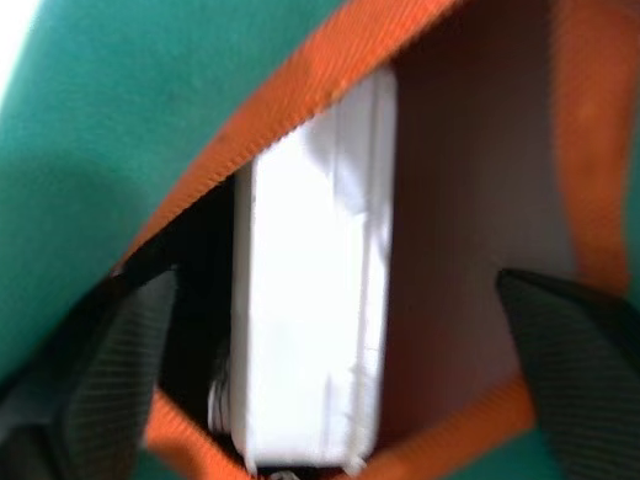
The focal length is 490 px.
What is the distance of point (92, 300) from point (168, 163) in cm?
2.4

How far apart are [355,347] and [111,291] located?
45 millimetres

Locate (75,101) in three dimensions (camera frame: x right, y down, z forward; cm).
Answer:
(-3.2, -1.8, 6.2)

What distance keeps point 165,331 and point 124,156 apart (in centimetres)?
3.5

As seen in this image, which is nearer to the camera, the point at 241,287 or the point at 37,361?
the point at 37,361

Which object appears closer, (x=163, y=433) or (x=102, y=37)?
(x=102, y=37)

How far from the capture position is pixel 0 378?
61 mm

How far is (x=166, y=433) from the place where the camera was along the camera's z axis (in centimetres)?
8.8

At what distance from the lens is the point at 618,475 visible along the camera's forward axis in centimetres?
6.7

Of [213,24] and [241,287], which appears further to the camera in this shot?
[241,287]

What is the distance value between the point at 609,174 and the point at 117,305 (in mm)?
78

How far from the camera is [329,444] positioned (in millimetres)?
94

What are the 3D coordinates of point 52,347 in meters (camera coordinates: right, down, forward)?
(-0.036, 0.014, 0.063)

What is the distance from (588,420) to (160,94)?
0.254 ft

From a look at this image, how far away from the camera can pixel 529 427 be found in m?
0.086

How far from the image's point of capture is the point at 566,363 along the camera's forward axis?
78 mm

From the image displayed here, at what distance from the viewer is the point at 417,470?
3.52 inches

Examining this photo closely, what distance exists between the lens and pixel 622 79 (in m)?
0.070

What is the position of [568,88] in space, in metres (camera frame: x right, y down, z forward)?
(0.038, -0.023, 0.076)

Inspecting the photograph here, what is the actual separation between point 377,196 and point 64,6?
55 mm

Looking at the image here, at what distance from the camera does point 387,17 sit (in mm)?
67
